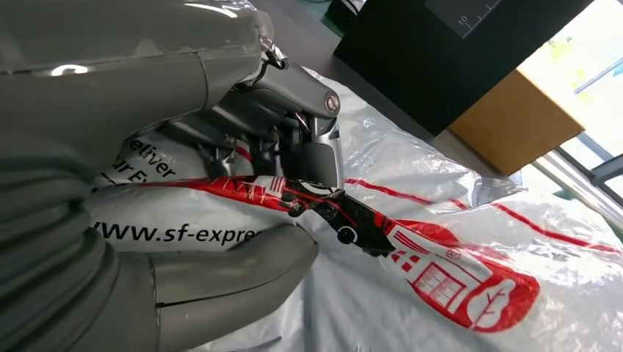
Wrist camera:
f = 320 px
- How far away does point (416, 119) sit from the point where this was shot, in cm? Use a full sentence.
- The camera sees point (416, 119) at a depth of 31 centimetres.
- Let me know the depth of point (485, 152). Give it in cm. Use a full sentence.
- Relative to the camera, point (485, 152) sits at a depth of 35 centimetres.
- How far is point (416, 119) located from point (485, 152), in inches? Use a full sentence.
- The segment joining point (416, 119) and point (485, 152) has a length of 4 inches.
